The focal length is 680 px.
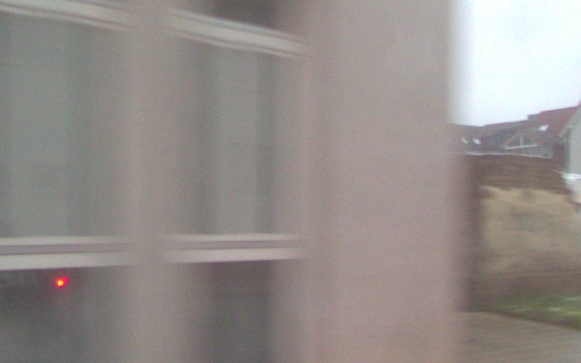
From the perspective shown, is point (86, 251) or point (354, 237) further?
point (354, 237)

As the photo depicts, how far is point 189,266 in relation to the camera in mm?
4078

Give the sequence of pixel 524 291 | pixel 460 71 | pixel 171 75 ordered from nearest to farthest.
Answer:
pixel 171 75 → pixel 460 71 → pixel 524 291

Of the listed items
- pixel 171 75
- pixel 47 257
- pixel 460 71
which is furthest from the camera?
pixel 460 71

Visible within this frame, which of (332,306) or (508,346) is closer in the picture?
(332,306)

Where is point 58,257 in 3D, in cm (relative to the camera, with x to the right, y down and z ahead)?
(-124, 39, 354)

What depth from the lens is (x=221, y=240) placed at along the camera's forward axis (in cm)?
417

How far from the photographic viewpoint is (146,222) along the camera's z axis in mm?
3650

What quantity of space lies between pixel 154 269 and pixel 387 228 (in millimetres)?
1794

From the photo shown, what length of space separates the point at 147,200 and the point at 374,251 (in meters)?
1.72

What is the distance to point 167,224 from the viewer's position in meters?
3.72

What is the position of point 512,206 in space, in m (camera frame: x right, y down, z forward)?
(3.49, 0.40, 11.27)

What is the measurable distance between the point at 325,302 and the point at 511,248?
7.58 m

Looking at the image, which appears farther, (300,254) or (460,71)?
(460,71)

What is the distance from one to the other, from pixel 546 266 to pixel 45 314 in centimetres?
970

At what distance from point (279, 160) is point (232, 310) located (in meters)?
1.02

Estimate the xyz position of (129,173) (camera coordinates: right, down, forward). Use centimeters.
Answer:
(-90, -5, 375)

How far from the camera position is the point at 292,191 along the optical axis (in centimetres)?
455

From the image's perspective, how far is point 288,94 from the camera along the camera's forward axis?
4.54 meters

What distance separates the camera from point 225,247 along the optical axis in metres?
4.17

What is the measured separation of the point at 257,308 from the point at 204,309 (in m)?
0.41

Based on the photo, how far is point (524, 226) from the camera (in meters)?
11.4

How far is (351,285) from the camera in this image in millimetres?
4504
